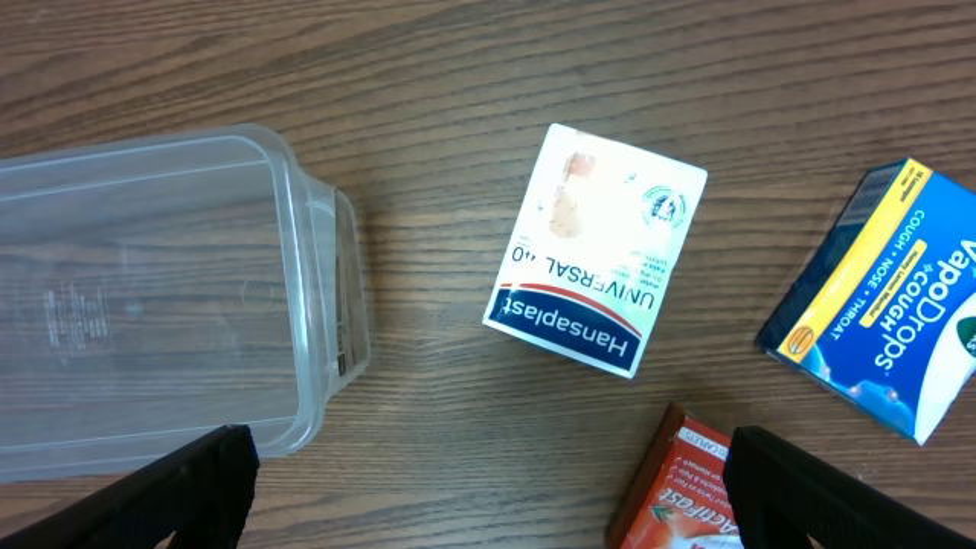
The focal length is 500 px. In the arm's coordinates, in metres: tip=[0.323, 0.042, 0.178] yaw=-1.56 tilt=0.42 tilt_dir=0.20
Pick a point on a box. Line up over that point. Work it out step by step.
Box: pixel (873, 322)
Going straight down, the gripper lands at: (510, 337)
Error right in the picture ≈ 0.173 m
Error up in the picture ≈ 0.009 m
Picture right, in the arm's axes = (cos(yaw), sin(yaw)) = (cos(-1.56), sin(-1.56)) = (0.011, -1.000)
Picture up, in the arm's axes = (-sin(yaw), cos(yaw)) = (1.000, 0.011)
Move = error right × picture right + error up × picture up = 0.173 × (0.011, -1.000) + 0.009 × (1.000, 0.011) = (0.011, -0.173) m
Goal = tip + move = (0.323, 0.042) + (0.011, -0.173) = (0.334, -0.131) m
Length of the move = √(0.011² + (-0.173)²) = 0.173 m
Lined up already (within 0.02 m)? 0.173 ≥ 0.02, so no
